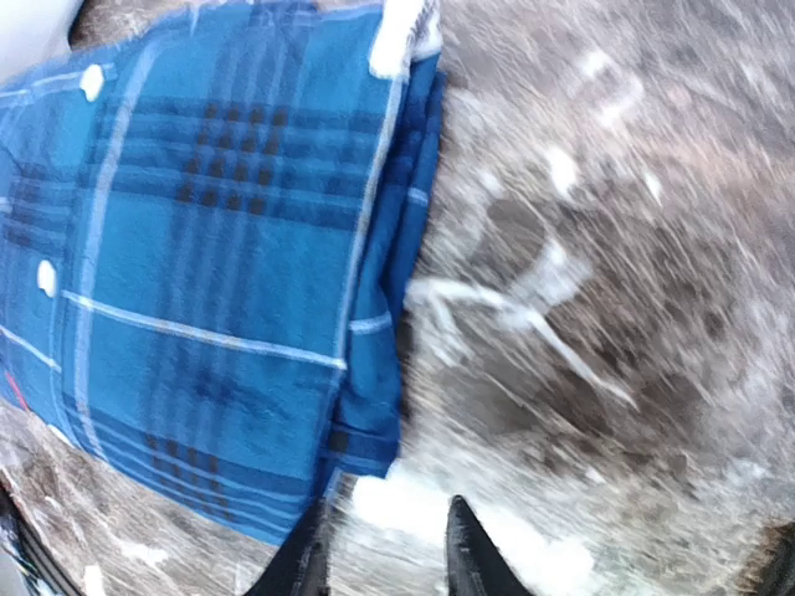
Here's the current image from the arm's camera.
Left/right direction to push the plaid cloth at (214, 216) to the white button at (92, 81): left.
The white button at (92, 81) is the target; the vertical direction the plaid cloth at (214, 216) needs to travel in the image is up.
